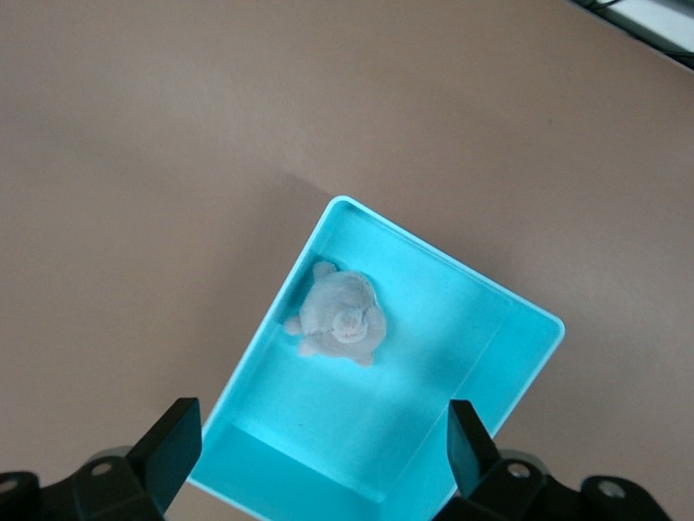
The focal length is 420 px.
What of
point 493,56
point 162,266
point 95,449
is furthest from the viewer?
point 95,449

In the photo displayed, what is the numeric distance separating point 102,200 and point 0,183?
4.62 inches

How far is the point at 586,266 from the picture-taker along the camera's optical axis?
46.7 centimetres

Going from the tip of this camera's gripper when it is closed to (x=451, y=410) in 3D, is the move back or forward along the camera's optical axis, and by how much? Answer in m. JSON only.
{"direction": "back", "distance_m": 0.020}

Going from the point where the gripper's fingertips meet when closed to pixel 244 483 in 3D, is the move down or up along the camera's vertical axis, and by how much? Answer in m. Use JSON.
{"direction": "down", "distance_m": 0.169}

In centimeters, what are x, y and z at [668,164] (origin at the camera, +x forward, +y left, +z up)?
(44.8, -34.2, 10.8)

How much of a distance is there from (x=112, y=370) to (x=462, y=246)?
1.445ft

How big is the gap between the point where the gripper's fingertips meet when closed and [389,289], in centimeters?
32.1

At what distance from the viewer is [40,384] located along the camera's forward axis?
20.11 inches

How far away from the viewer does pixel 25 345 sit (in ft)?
1.651

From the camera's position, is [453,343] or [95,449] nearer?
[453,343]

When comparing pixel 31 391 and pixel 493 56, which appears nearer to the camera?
pixel 493 56

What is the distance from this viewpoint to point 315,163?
45.9 centimetres

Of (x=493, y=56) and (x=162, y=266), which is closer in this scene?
(x=493, y=56)

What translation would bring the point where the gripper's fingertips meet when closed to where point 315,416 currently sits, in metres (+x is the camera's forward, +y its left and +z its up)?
(0.341, 0.032, -0.120)

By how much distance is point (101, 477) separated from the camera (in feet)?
0.339

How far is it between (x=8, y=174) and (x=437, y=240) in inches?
19.28

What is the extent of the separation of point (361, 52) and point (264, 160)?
0.503 ft

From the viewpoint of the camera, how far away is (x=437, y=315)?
1.577ft

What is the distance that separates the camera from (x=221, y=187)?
0.467 meters

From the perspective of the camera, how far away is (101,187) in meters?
0.471

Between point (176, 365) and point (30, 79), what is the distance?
35.4 cm

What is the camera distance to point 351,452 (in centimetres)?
51.1

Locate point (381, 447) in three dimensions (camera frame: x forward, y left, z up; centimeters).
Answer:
(50.9, -3.7, -22.2)

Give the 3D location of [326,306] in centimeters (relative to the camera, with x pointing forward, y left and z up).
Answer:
(41.5, 2.3, -4.1)

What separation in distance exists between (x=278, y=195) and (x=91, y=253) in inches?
9.02

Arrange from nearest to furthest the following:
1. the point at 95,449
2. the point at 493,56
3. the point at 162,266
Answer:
the point at 493,56 → the point at 162,266 → the point at 95,449
